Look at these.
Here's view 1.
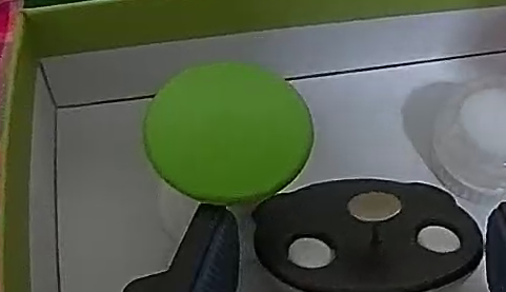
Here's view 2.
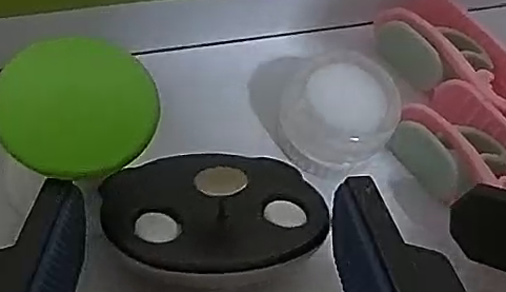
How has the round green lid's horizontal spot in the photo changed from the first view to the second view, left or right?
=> Left
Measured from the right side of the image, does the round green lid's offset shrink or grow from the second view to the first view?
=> Shrink
